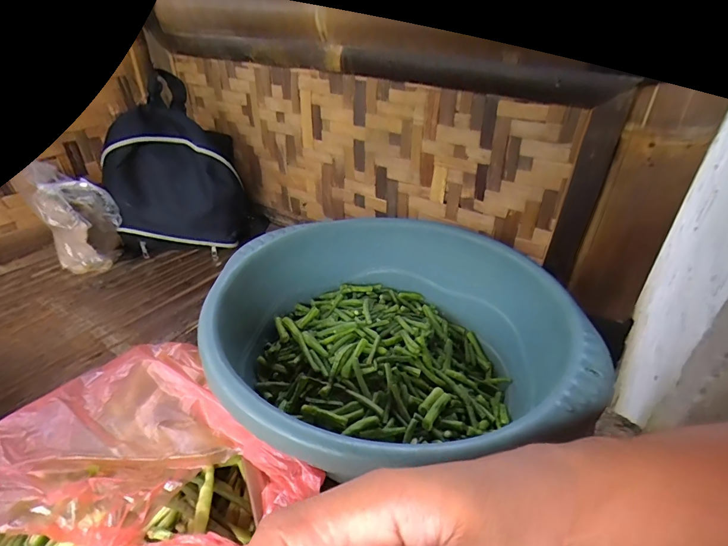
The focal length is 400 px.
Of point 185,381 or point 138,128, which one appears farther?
point 138,128

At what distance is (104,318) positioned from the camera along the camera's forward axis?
58.8 centimetres

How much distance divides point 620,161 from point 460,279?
0.727ft

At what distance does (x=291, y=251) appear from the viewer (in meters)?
0.505

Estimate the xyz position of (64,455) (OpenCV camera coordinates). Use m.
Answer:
(-0.198, 0.120, 0.263)

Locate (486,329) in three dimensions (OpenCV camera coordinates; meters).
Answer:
(0.156, 0.072, 0.507)

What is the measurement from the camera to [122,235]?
27.64 inches

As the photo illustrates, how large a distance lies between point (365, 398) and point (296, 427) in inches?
4.85

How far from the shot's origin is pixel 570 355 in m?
0.324

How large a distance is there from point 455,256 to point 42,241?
723mm

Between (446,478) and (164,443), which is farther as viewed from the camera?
(164,443)

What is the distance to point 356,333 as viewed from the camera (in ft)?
1.411

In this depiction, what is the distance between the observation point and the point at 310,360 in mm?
401

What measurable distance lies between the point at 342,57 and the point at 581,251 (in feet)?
1.448

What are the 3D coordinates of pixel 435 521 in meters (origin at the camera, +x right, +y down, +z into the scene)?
(0.026, 0.090, 0.144)

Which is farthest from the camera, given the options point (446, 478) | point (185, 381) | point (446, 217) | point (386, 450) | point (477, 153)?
point (446, 217)

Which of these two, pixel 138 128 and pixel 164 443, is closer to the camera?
pixel 164 443

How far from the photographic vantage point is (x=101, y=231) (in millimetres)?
650

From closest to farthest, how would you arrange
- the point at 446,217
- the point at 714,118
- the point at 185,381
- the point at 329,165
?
1. the point at 185,381
2. the point at 714,118
3. the point at 446,217
4. the point at 329,165

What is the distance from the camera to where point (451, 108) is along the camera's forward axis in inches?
22.11

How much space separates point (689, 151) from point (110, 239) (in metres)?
0.843

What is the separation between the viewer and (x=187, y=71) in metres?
0.782

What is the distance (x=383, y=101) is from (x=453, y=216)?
0.207 meters
